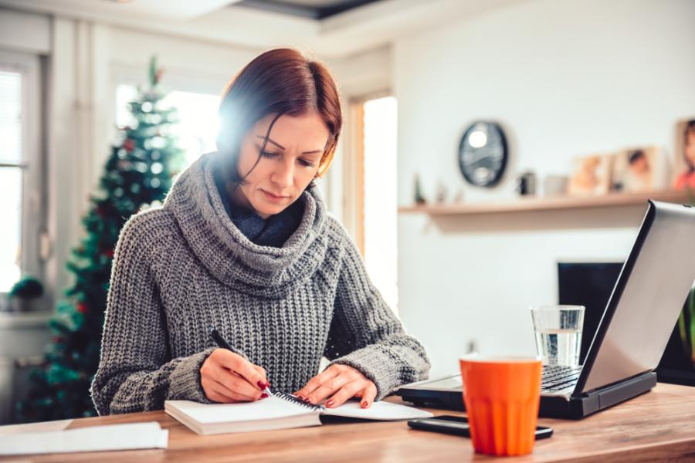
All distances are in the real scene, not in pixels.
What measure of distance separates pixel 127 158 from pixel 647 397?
3387 millimetres

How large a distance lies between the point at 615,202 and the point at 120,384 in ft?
9.10

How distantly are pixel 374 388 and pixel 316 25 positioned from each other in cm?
402

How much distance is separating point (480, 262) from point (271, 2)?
6.65 ft

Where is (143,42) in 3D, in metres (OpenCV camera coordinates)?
(-1.24, -1.15, 4.78)

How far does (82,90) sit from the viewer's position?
4.55m

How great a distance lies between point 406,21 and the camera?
453 cm

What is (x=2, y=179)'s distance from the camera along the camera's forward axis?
4441mm

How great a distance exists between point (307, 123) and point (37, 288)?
347 centimetres

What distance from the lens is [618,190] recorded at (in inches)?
143

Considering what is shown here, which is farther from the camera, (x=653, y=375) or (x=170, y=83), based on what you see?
(x=170, y=83)

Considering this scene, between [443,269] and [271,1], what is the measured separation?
1936 millimetres

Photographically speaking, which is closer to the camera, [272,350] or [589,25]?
[272,350]

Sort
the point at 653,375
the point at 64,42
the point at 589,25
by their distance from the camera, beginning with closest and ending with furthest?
the point at 653,375
the point at 589,25
the point at 64,42

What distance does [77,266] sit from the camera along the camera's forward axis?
4090mm

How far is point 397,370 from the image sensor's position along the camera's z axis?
4.50ft

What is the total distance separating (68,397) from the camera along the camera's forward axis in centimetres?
396

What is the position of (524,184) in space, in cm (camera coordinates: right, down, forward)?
(90, -24, 400)

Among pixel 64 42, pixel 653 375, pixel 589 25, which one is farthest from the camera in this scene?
pixel 64 42

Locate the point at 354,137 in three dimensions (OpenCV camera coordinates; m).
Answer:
(0.05, -0.65, 5.47)

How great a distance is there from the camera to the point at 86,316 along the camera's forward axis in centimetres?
402

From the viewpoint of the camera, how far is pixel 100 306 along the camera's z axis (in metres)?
4.04
